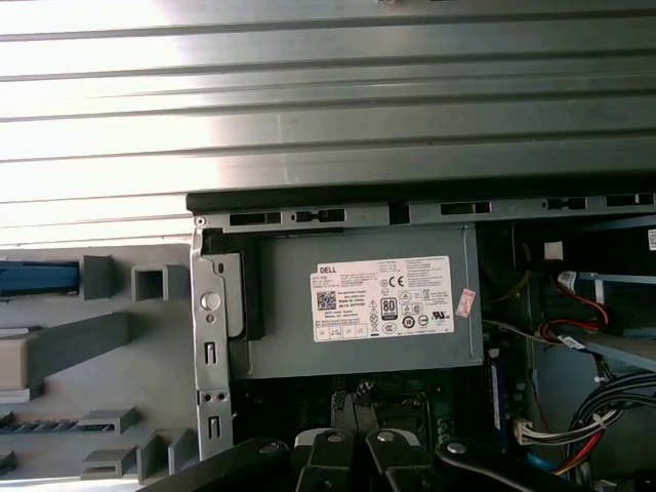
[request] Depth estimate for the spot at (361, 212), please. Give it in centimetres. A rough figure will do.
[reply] Approximately 21 centimetres.
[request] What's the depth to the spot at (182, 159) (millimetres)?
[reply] About 377 millimetres.
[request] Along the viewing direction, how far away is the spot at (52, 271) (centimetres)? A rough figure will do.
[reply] Maybe 30 centimetres.
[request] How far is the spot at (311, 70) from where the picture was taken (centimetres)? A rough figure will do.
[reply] It's about 38 centimetres away.
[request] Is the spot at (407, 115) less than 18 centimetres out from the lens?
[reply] No.
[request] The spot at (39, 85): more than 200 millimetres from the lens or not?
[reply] Yes.
